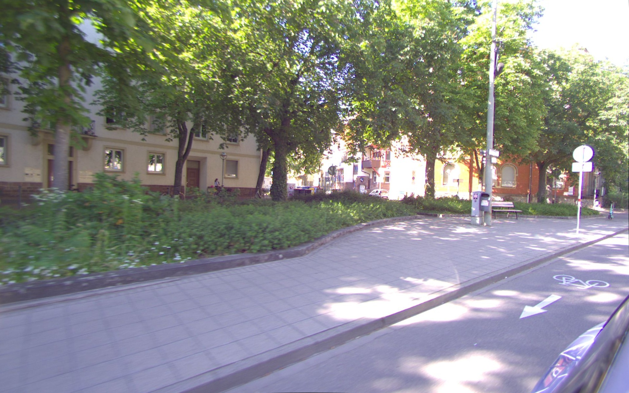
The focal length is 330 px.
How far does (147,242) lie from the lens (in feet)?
17.3

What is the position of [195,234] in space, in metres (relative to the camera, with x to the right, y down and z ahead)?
(-1.93, 0.68, 5.47)

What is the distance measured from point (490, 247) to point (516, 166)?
3520cm

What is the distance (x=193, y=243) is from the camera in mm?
5443

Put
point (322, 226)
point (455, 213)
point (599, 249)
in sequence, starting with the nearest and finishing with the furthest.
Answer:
1. point (322, 226)
2. point (599, 249)
3. point (455, 213)

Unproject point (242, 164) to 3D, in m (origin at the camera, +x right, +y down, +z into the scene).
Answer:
(-6.37, -2.55, 30.67)

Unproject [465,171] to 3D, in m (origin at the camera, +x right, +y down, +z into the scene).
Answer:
(18.06, -2.44, 37.82)

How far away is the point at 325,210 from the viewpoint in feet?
30.9

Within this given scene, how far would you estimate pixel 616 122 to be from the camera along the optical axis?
20111mm

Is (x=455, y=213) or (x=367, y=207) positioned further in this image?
(x=455, y=213)

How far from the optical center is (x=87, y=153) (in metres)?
21.4

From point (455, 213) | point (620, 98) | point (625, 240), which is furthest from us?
point (620, 98)

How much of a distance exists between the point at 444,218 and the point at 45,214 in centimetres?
1351

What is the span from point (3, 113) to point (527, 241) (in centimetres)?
2485

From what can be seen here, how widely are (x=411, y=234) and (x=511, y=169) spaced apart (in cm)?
3505

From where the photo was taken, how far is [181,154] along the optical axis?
2245cm

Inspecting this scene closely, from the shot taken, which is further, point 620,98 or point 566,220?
point 620,98

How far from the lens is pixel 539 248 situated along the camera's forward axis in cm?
830

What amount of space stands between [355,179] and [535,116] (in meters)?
43.8

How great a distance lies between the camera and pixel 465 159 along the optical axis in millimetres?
37800

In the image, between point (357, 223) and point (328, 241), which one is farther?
point (357, 223)

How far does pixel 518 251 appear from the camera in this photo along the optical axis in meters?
7.74

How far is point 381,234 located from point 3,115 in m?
21.2
